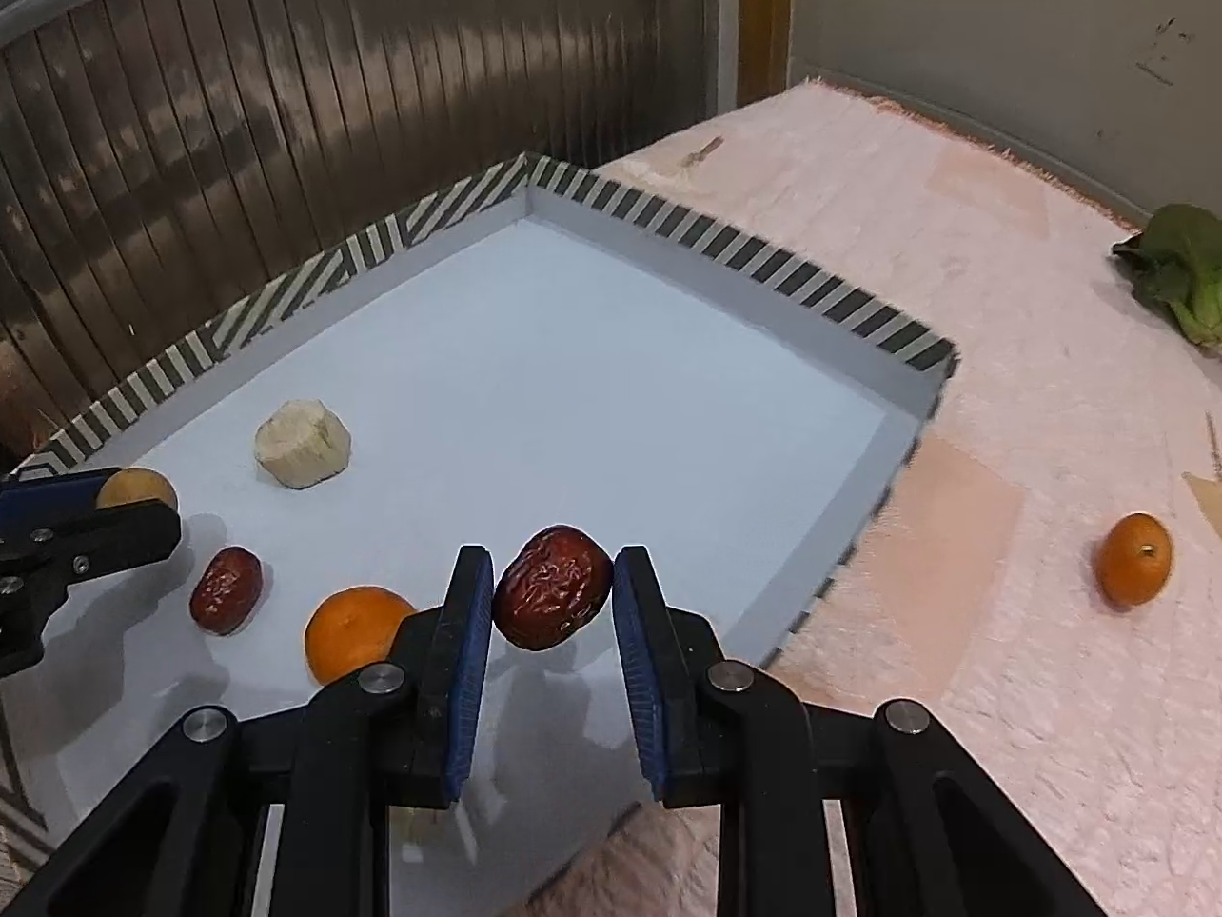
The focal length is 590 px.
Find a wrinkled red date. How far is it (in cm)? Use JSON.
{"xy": [554, 587], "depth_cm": 11.5}
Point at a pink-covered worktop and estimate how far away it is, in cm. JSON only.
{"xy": [966, 275], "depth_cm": 25.6}
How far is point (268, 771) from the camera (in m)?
0.064
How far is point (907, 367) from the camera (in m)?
0.182
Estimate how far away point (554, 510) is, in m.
0.182
